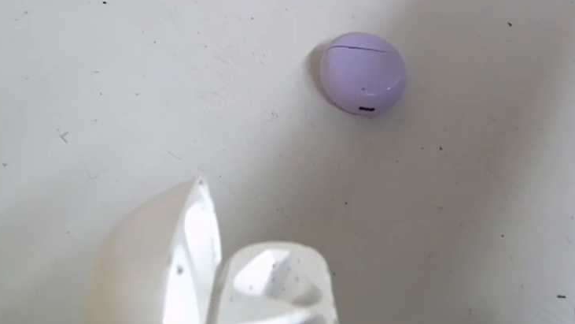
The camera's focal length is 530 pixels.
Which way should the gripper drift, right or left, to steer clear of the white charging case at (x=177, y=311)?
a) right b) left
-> a)
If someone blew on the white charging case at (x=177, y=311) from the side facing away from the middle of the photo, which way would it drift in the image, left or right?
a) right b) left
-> a)
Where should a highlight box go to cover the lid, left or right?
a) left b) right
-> a)
